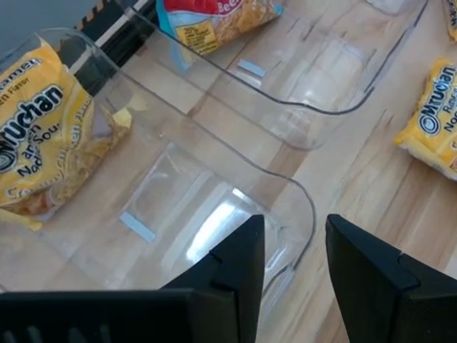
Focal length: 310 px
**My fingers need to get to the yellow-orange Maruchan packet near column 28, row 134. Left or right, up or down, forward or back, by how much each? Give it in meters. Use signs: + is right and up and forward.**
[-0.185, 0.007, 0.124]

